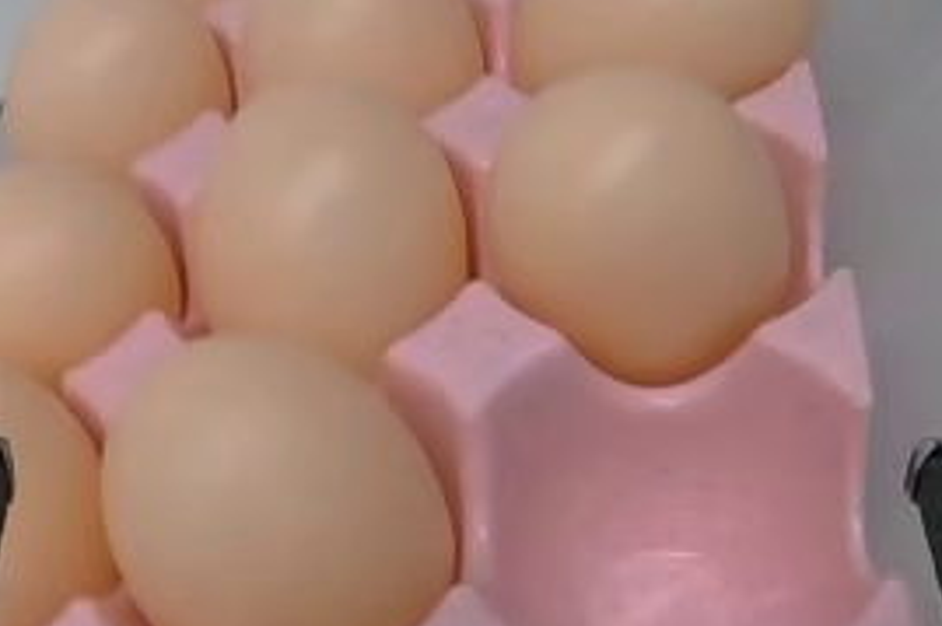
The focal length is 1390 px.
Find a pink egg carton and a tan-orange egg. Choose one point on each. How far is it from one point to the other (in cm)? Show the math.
Pink egg carton: at (663, 536), depth ≈ 17.0 cm
Tan-orange egg: at (281, 536), depth ≈ 14.9 cm
Gap in the image plane ≈ 4.6 cm
Depth gap = 17.0 − 14.9 = 2.1 cm
Straight-line distance = √(gap in the image plane² + depth gap²) = √(4.6² + 2.1²) = 5.1 cm
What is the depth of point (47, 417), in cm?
16.6
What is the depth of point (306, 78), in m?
0.212
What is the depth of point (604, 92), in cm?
17.7
